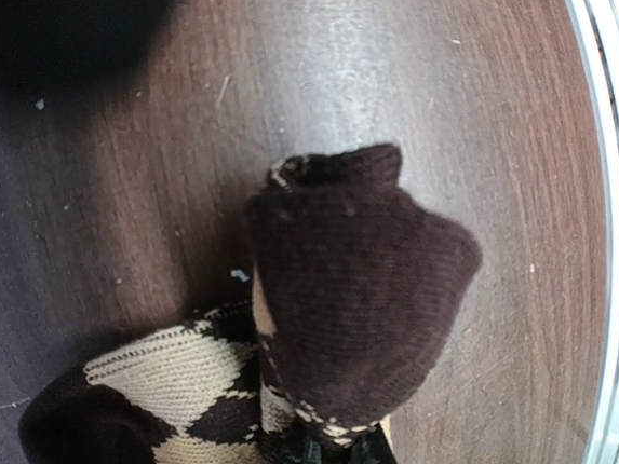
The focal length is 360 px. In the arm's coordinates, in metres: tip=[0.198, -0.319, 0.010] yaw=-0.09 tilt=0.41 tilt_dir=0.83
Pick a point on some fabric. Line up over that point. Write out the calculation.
Fabric: at (219, 397)
Where the gripper would land: (326, 403)
Error right in the image ≈ -0.031 m
Error up in the image ≈ 0.012 m
Image right, in the arm's axes = (cos(yaw), sin(yaw)) = (cos(-0.09), sin(-0.09)) = (0.996, -0.090)
Image up, in the arm's axes = (-sin(yaw), cos(yaw)) = (0.090, 0.996)
Move = error right × image right + error up × image up = -0.031 × (0.996, -0.090) + 0.012 × (0.090, 0.996) = (-0.030, 0.015) m
New position = tip + move = (0.198, -0.319) + (-0.030, 0.015) = (0.168, -0.304) m
Distance to move = √((-0.030)² + 0.015²) = 0.034 m
Already lined up (within 0.02 m)? 0.034 ≥ 0.02, so no
